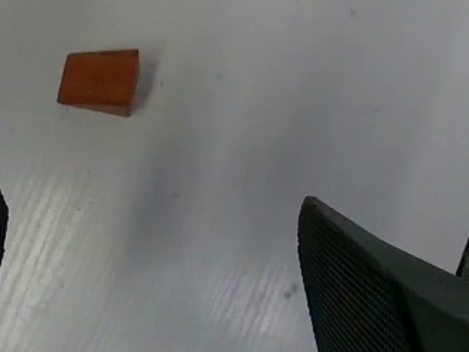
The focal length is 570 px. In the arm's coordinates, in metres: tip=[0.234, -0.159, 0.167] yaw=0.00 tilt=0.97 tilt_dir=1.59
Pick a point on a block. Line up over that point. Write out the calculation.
Block: pixel (97, 80)
Spot straight below the gripper: (166, 200)
Error right in the image ≈ -0.036 m
Error up in the image ≈ 0.062 m
Image right, in the arm's axes = (cos(yaw), sin(yaw)) = (cos(0.00), sin(0.00)) = (1.000, 0.000)
Image up, in the arm's axes = (-sin(yaw), cos(yaw)) = (0.000, 1.000)
Move = error right * image right + error up * image up = -0.036 * (1.000, 0.000) + 0.062 * (0.000, 1.000) = (-0.036, 0.062) m
Goal = tip + move = (0.234, -0.159) + (-0.036, 0.062) = (0.198, -0.097) m
Distance to move = sqrt((-0.036)^2 + 0.062^2) = 0.072 m
Lined up to begin with (within 0.02 m)? 0.072 >= 0.02, so no
